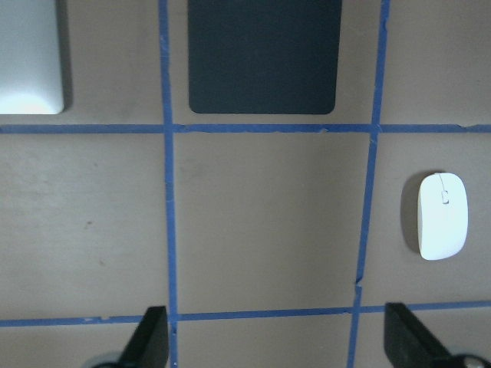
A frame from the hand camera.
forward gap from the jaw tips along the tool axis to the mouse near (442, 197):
267 millimeters.
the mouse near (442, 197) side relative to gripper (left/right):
Right.
